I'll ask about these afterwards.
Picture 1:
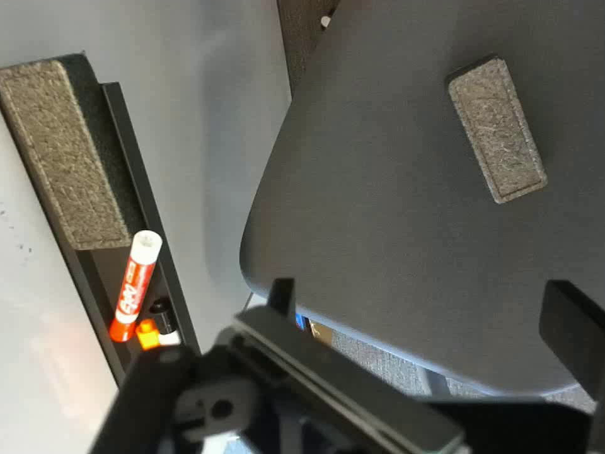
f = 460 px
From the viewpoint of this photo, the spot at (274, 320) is 114 mm away.
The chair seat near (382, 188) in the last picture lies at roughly 479 mm from the camera.
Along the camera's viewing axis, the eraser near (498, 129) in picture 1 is 421 mm out.
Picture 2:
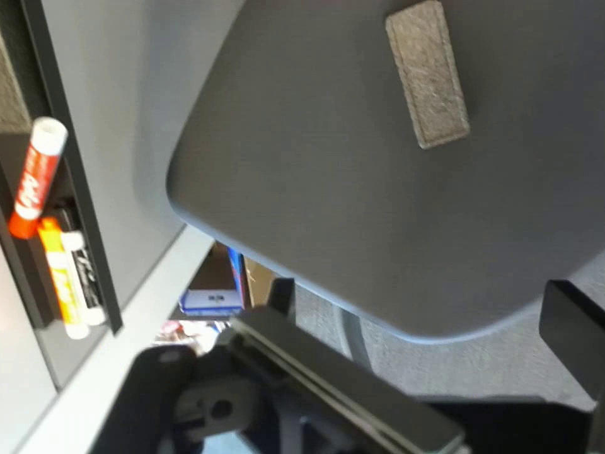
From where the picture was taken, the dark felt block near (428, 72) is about 435 mm away.
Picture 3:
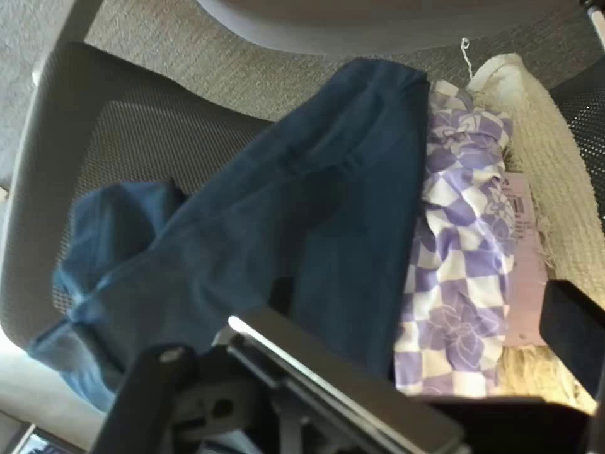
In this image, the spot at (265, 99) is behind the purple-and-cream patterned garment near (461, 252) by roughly 1243 mm.
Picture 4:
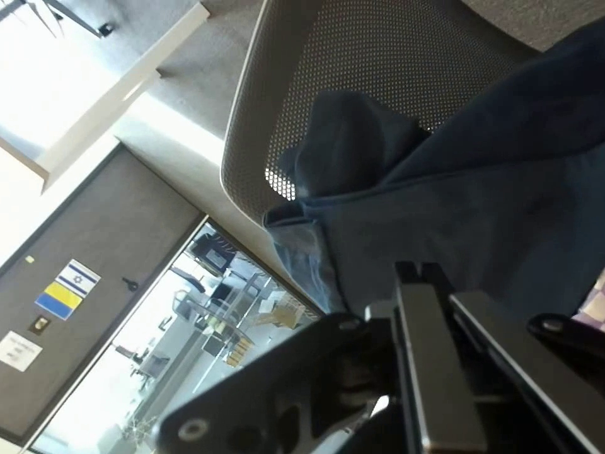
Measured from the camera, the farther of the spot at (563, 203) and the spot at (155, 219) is the spot at (155, 219).
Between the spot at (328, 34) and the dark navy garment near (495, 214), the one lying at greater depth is the spot at (328, 34).
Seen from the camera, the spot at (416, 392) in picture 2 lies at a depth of 1685 mm.
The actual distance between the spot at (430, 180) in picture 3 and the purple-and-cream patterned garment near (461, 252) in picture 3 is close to 41 mm.
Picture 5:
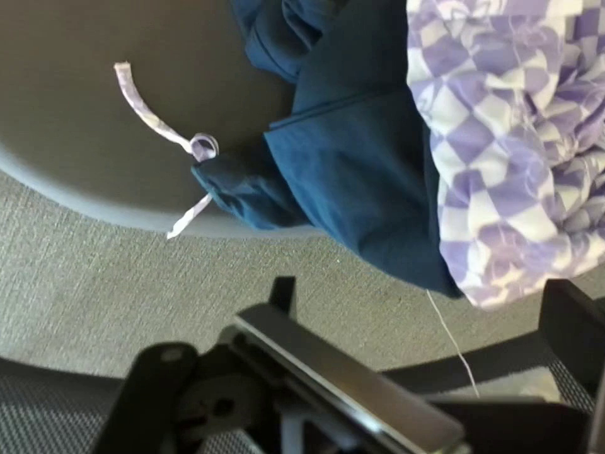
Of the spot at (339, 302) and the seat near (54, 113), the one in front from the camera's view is the seat near (54, 113).
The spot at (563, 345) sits 142 mm from the camera.
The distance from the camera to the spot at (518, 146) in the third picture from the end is 265 mm.
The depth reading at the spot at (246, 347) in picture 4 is 5002 mm.
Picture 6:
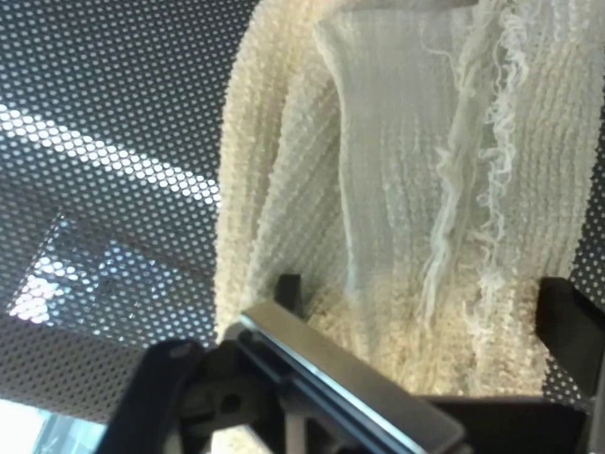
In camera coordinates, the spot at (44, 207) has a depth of 270 mm.
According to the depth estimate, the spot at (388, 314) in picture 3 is 218 mm from the camera.
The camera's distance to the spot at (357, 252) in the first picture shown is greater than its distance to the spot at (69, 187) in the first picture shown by 171 mm.
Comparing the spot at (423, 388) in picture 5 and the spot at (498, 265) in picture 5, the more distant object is the spot at (423, 388) in picture 5.
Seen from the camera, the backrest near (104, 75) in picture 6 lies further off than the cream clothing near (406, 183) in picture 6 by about 121 mm.
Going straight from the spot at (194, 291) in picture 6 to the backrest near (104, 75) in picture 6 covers 138 mm.
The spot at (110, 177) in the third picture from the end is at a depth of 4302 mm.
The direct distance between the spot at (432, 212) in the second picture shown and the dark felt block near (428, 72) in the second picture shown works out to 150 mm.
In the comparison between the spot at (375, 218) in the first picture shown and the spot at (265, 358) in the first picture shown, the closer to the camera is the spot at (265, 358) in the first picture shown.
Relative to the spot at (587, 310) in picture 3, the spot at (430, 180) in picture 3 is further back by 103 mm.
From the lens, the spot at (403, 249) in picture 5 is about 245 mm away.
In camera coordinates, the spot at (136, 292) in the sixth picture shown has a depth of 275 mm.
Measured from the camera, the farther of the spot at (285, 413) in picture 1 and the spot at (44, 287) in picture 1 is the spot at (44, 287) in picture 1.
